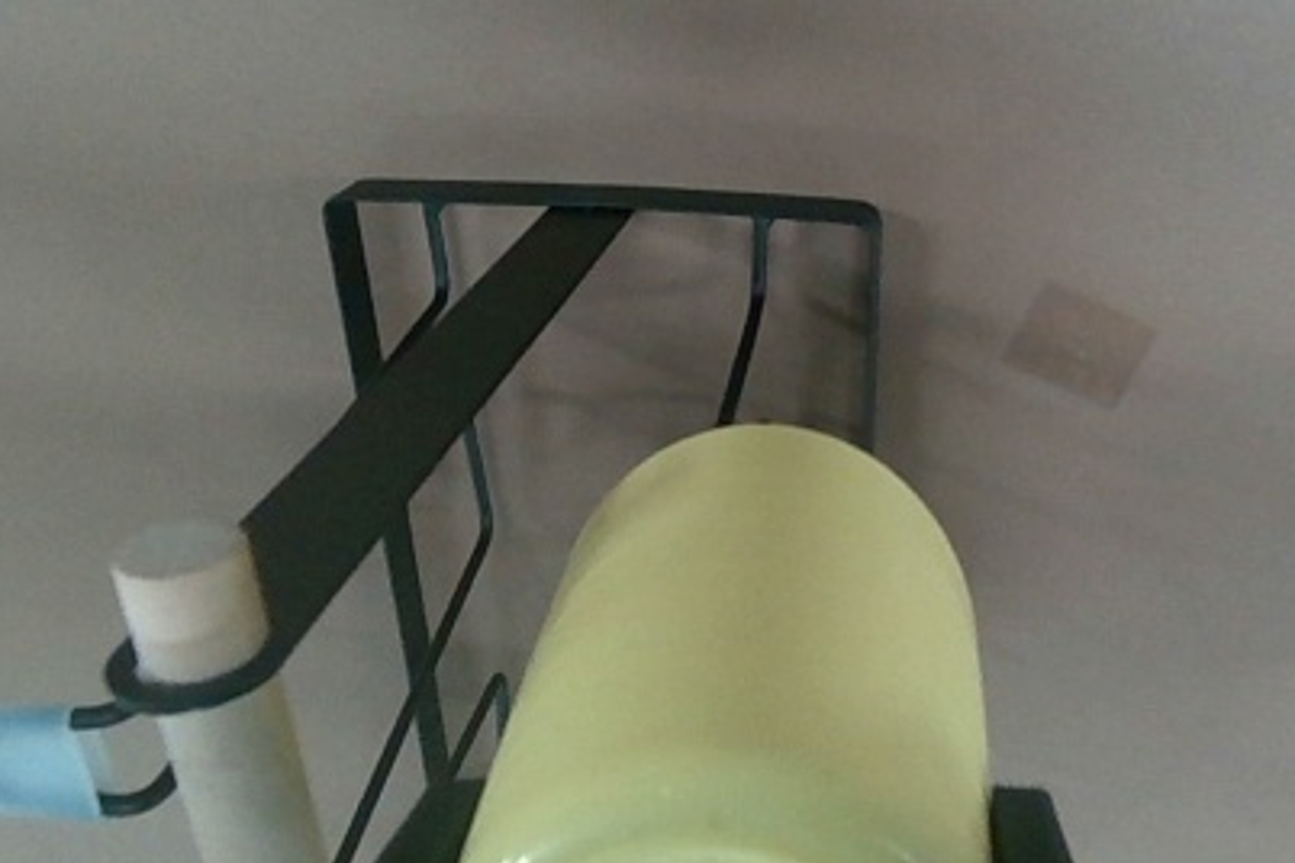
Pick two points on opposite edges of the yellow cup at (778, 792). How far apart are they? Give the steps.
True size ≈ 5.3 cm
Opposite edges: (484, 792), (984, 792)
Apparent size = 984 - 484 = 500 px
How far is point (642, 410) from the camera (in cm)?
32.1
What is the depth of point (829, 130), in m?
0.28
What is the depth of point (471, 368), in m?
0.21
